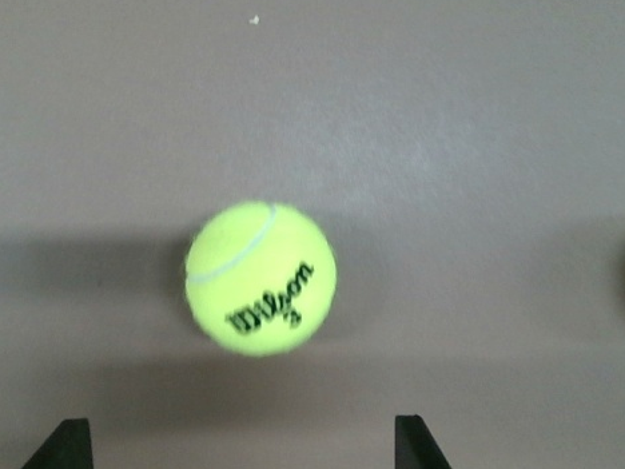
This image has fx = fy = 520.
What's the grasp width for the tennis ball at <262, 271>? 6.5 cm
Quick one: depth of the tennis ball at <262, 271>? 21.4 cm
